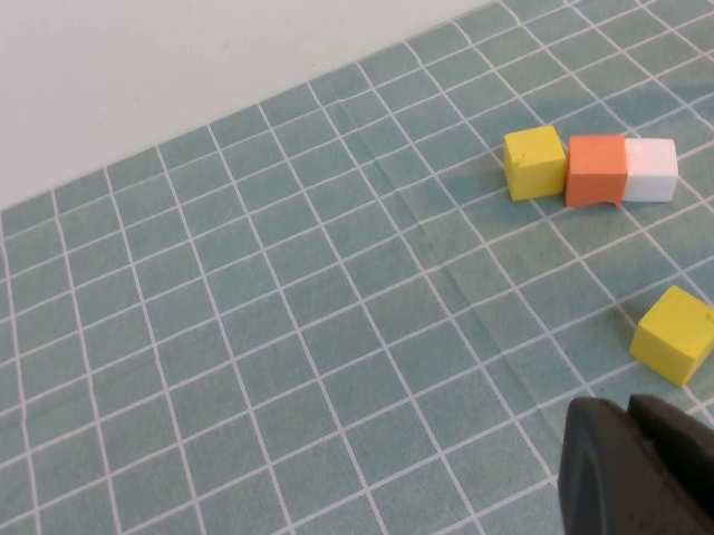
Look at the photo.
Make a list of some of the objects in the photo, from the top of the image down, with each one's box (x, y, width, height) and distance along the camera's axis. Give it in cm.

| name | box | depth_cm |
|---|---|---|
| yellow cube | [504, 126, 63, 75] | 48.4 |
| orange cube | [566, 135, 62, 72] | 47.1 |
| white cube | [623, 138, 56, 64] | 47.4 |
| yellow cube | [630, 286, 84, 100] | 38.7 |

